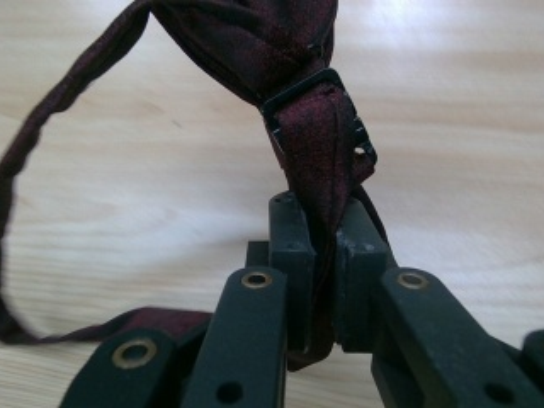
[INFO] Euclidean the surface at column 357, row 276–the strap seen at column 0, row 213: 202 mm.
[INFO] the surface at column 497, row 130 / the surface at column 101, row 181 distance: 200 mm.
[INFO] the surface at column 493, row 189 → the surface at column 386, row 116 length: 60 mm.
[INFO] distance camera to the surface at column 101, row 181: 196 mm.
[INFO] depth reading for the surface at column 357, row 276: 77 mm.
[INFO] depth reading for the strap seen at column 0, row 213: 198 mm.
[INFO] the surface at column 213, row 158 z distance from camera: 190 mm.
